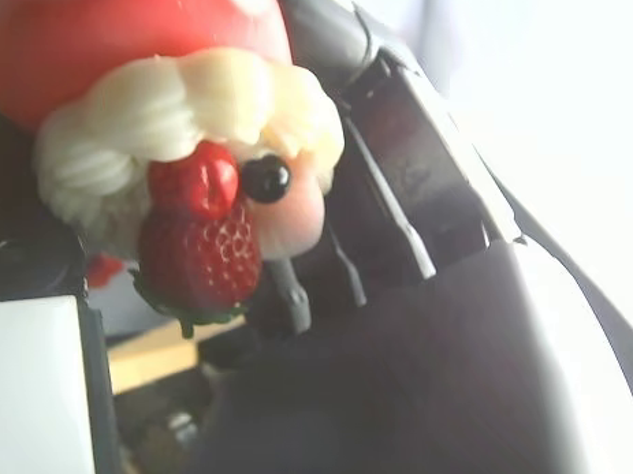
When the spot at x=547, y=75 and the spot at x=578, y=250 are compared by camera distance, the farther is the spot at x=578, y=250.
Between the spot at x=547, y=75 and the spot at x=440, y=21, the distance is 11.7 cm.
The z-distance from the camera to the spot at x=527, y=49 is 39.2 cm.
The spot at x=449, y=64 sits 48.6 cm from the camera.
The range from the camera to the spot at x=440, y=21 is 44.5 cm.
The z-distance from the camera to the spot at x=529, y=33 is 37.6 cm.
